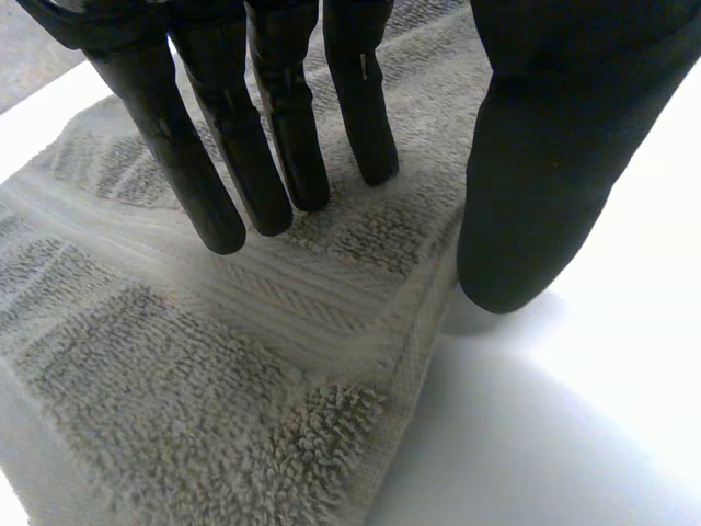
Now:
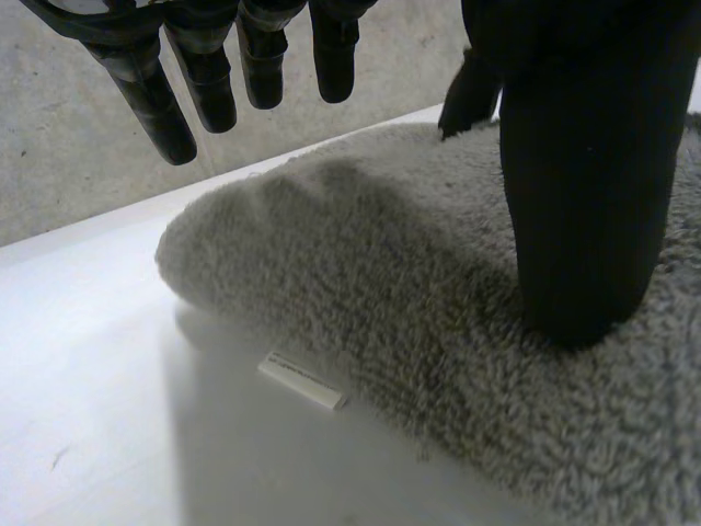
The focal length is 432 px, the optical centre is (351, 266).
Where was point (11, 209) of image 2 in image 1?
out of view
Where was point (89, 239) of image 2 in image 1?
[19, 127]
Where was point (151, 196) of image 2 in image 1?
[55, 79]
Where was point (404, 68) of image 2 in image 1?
out of view
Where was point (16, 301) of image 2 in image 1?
out of view
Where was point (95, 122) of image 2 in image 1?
out of view
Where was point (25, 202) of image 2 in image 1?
out of view
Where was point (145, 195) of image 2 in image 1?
[48, 79]
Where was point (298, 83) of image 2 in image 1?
out of view
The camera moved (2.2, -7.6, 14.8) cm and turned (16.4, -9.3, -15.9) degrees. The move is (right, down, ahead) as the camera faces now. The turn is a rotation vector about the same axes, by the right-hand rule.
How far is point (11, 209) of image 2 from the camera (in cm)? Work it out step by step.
Match in image 1: out of view, so can't triangulate
Depth by eye ≈ 54.1 cm
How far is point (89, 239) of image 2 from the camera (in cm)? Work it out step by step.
Match in image 1: (19, 127)
Lens distortion: small
With the camera's turn undone = (19, 127) rotated by (-16.4, 9.3, 15.9) degrees = (162, 198)
Disparity in x = 162 − 89 = 73 px
Pixels from centre = 162 − 351 = -189 px
Depth = (focal length × move right − pixels from centre × move ahead) / disparity = (432 × 2.2 − (-189) × 14.8) / 73 = (950.4 − (-2797.2)) / 73 = 3747.6 / 73 = 51.3 cm
